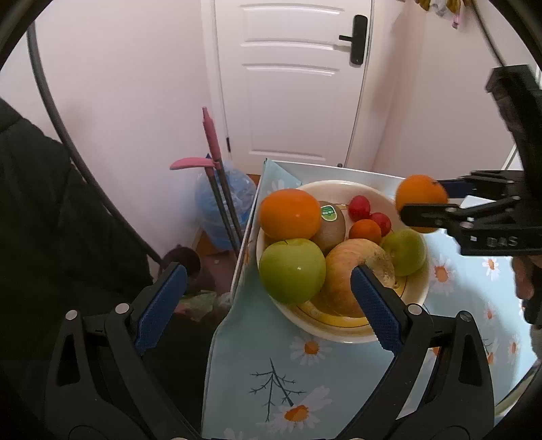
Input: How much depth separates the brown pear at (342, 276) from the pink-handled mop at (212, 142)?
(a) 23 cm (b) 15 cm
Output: a
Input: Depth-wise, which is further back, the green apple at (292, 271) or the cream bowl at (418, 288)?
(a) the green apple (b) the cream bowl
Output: b
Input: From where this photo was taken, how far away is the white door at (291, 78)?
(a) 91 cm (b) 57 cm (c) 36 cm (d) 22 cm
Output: a
